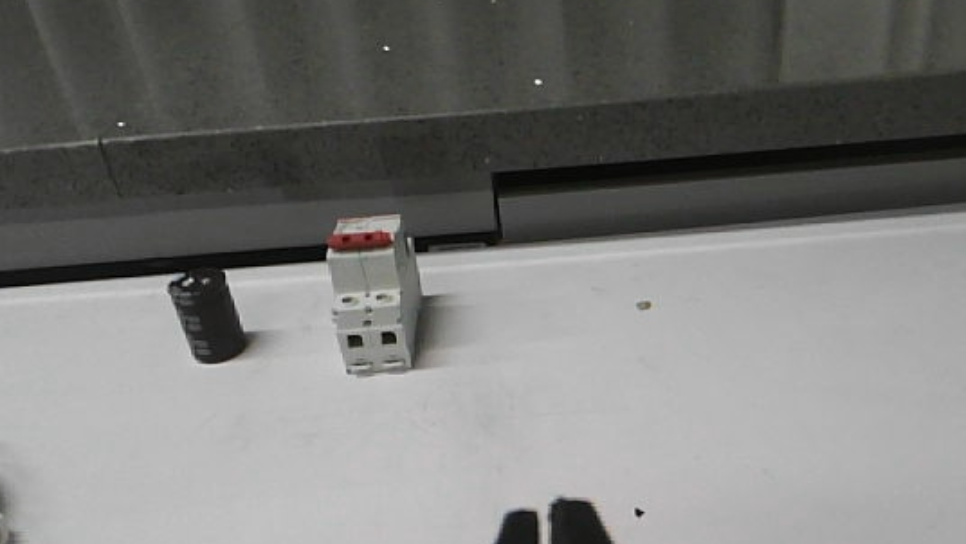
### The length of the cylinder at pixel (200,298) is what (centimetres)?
about 5.2 cm

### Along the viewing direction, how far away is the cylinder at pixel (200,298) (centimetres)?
about 47.8 cm

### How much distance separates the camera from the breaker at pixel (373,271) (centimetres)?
about 46.2 cm

